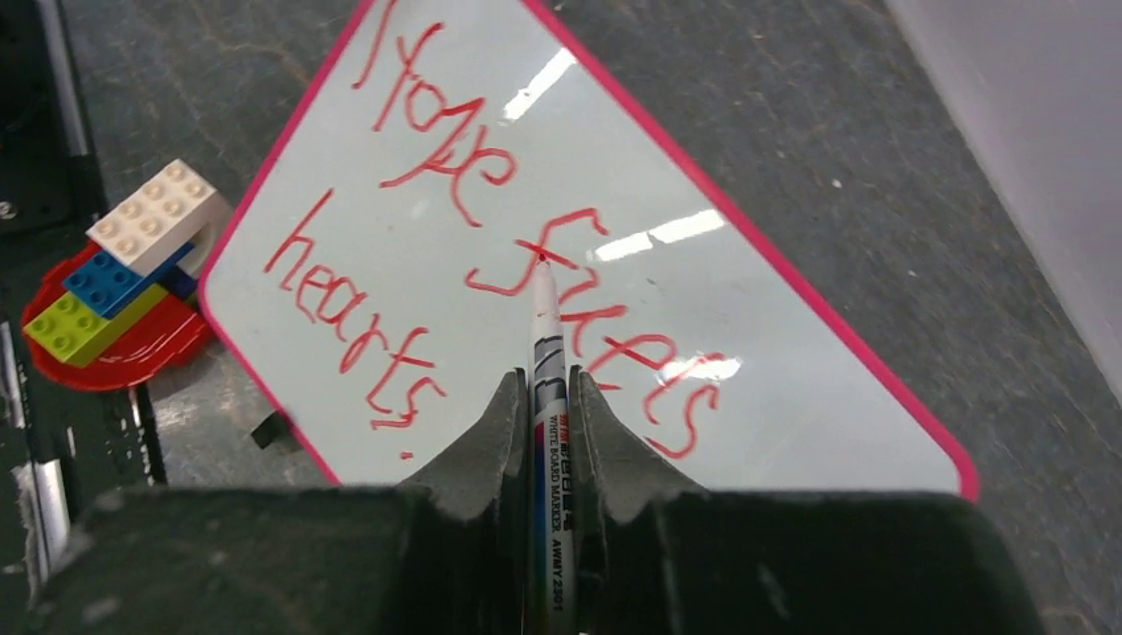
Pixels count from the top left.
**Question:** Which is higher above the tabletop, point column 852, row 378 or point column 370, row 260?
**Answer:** point column 852, row 378

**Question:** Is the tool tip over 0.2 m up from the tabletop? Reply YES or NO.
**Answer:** YES.

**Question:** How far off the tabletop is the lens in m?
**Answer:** 0.406

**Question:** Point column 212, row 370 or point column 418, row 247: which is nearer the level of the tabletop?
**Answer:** point column 212, row 370

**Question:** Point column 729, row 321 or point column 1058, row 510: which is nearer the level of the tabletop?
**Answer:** point column 1058, row 510

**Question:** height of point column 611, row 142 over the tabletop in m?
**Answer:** 0.194

